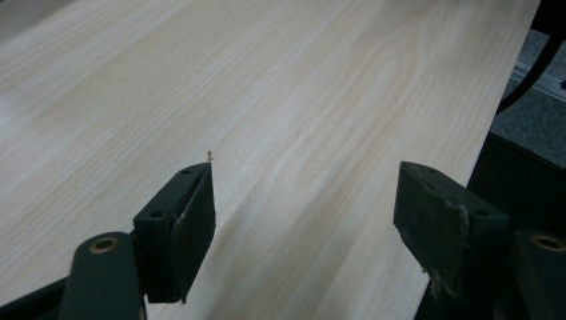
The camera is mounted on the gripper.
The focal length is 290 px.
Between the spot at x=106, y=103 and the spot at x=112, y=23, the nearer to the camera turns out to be the spot at x=106, y=103.
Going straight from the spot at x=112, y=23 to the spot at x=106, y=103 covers 59 millimeters.
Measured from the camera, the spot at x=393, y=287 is 116 millimeters away.
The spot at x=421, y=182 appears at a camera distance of 81 millimeters.
